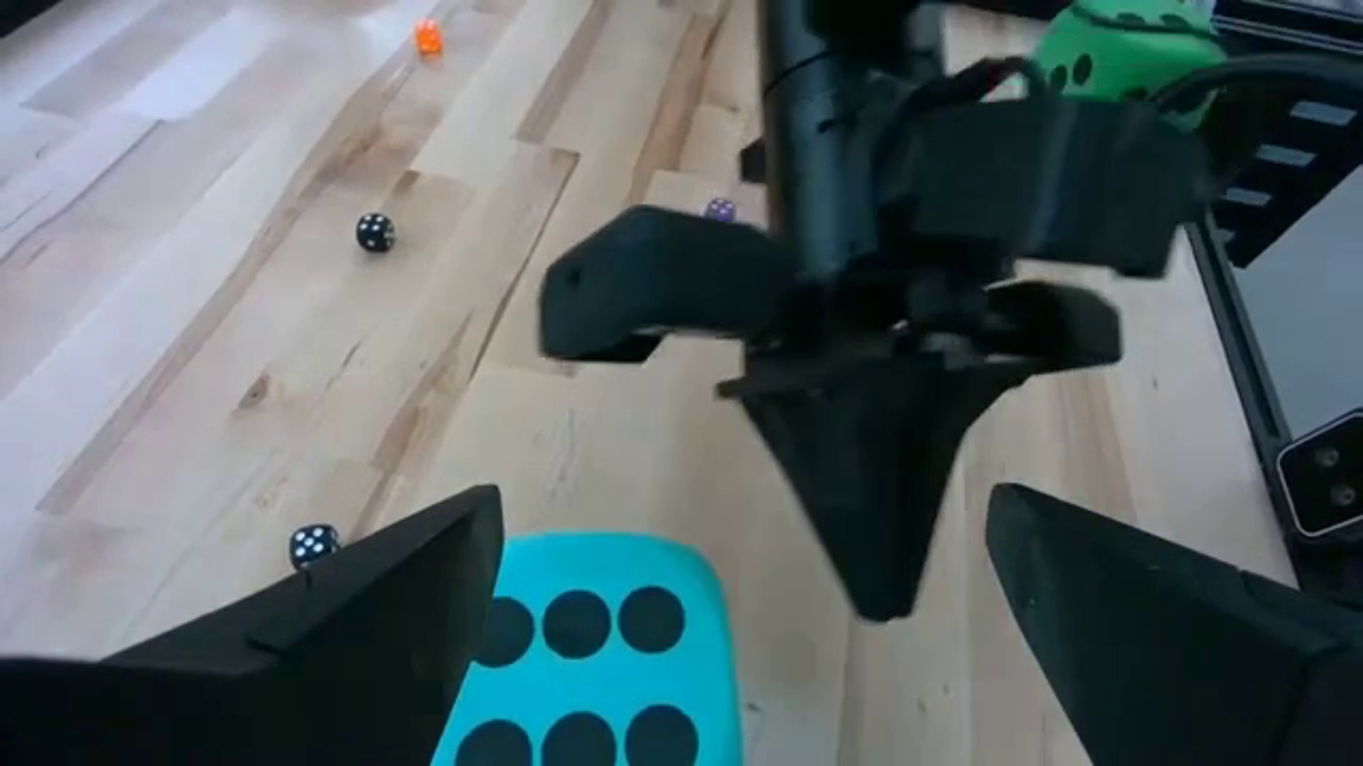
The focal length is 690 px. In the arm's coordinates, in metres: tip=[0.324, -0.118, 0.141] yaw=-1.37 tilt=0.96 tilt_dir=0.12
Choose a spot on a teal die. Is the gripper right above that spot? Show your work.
Teal die: pixel (603, 681)
Where the gripper would land: (670, 699)
Error right in the picture ≈ -0.023 m
Error up in the picture ≈ 0.006 m
Picture right, in the arm's axes = (cos(yaw), sin(yaw)) = (cos(-1.37), sin(-1.37)) = (0.199, -0.980)
Picture up, in the arm's axes = (-sin(yaw), cos(yaw)) = (0.980, 0.199)
Move = error right × picture right + error up × picture up = -0.023 × (0.199, -0.980) + 0.006 × (0.980, 0.199) = (0.001, 0.024) m
New position = tip + move = (0.324, -0.118) + (0.001, 0.024) = (0.325, -0.094) m
Distance to move = √(0.001² + 0.024²) = 0.024 m
Lined up (within 0.02 m)? 0.024 ≥ 0.02, so no
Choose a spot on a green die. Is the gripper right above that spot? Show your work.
Green die: pixel (1110, 62)
Where the gripper would land: (670, 699)
Error right in the picture ≈ 0.242 m
Error up in the picture ≈ 0.329 m
Picture right, in the arm's axes = (cos(yaw), sin(yaw)) = (cos(-1.37), sin(-1.37)) = (0.199, -0.980)
Picture up, in the arm's axes = (-sin(yaw), cos(yaw)) = (0.980, 0.199)
Move = error right × picture right + error up × picture up = 0.242 × (0.199, -0.980) + 0.329 × (0.980, 0.199) = (0.371, -0.172) m
New position = tip + move = (0.324, -0.118) + (0.371, -0.172) = (0.695, -0.290) m
Distance to move = √(0.371² + (-0.172)²) = 0.409 m
Lined up (within 0.02 m)? 0.409 ≥ 0.02, so no
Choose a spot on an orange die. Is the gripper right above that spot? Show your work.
Orange die: pixel (429, 52)
Where the gripper would land: (670, 699)
Error right in the picture ≈ -0.163 m
Error up in the picture ≈ 0.387 m
Picture right, in the arm's axes = (cos(yaw), sin(yaw)) = (cos(-1.37), sin(-1.37)) = (0.199, -0.980)
Picture up, in the arm's axes = (-sin(yaw), cos(yaw)) = (0.980, 0.199)
Move = error right × picture right + error up × picture up = -0.163 × (0.199, -0.980) + 0.387 × (0.980, 0.199) = (0.347, 0.237) m
New position = tip + move = (0.324, -0.118) + (0.347, 0.237) = (0.671, 0.119) m
Distance to move = √(0.347² + 0.237²) = 0.420 m
Lined up (within 0.02 m)? 0.420 ≥ 0.02, so no
